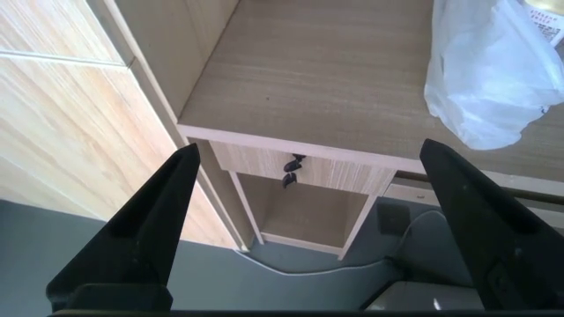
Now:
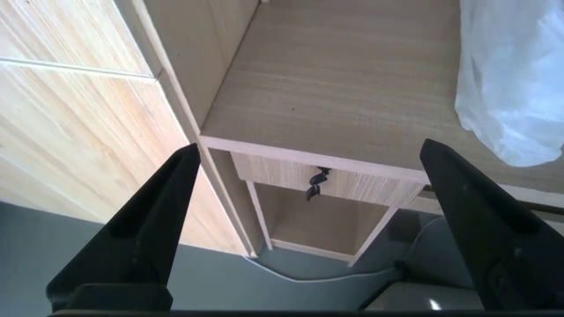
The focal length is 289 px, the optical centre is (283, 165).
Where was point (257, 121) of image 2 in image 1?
[233, 110]
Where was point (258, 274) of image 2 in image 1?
[250, 268]
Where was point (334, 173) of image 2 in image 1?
[309, 160]
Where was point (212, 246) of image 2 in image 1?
[203, 239]
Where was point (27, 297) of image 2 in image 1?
[23, 292]
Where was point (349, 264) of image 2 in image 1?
[339, 257]
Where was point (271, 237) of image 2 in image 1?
[261, 230]
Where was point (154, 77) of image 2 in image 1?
[126, 65]
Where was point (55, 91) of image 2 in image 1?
[35, 81]
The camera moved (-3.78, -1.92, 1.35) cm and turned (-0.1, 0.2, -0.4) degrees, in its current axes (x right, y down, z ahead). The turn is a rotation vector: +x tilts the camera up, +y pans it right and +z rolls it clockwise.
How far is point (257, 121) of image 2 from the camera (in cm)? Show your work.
In image 1: (233, 110)
Lens distortion: small
Without the rotation = (233, 110) rotated by (0.1, -0.2, 0.4) degrees = (232, 109)
Shift in x = 232 - 257 = -25 px
Pixels from centre = 232 - 283 = -51 px
Depth = (focal length × move right - pixels from centre × move ahead) / shift = (289 × (-3.78) - (-51) × 1.35) / (-25) = (-1092.42 - (-68.85)) / (-25) = -1023.57 / (-25) = 40.9 cm
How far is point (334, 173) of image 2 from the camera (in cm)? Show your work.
In image 1: (309, 160)
Lens distortion: small
Without the rotation = (309, 160) rotated by (0.1, -0.2, 0.4) degrees = (308, 160)
Shift in x = 308 - 334 = -26 px
Pixels from centre = 308 - 283 = 25 px
Depth = (focal length × move right - pixels from centre × move ahead) / shift = (289 × (-3.78) - 25 × 1.35) / (-26) = (-1092.42 - 33.75) / (-26) = -1126.17 / (-26) = 43.3 cm
